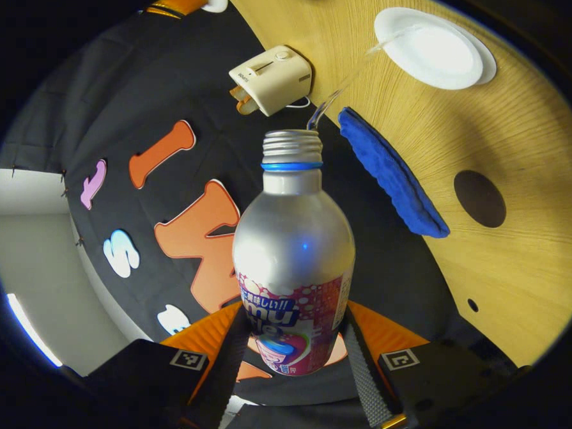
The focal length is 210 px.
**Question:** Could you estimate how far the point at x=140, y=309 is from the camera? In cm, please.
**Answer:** About 62.9 centimetres from the camera.

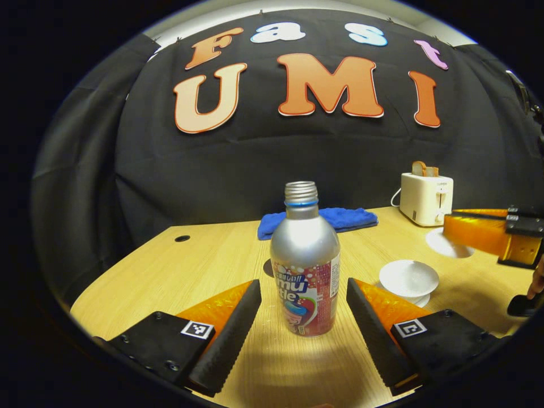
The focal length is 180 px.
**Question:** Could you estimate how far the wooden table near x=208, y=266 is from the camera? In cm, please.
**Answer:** About 37.1 centimetres from the camera.

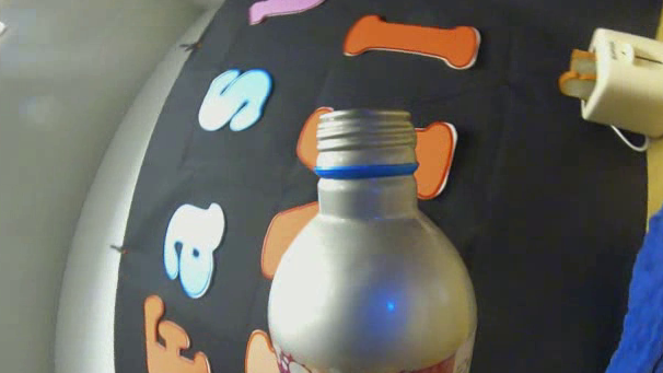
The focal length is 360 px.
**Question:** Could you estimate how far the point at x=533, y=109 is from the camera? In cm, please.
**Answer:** About 58.2 centimetres from the camera.

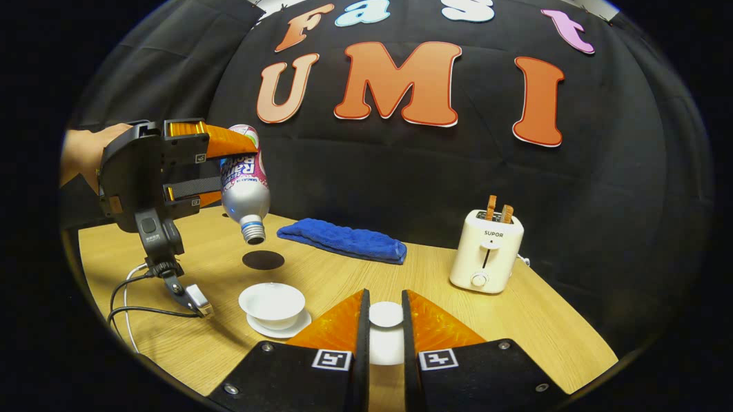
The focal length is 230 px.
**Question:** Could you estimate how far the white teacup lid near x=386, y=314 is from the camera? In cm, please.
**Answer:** About 11.7 centimetres from the camera.

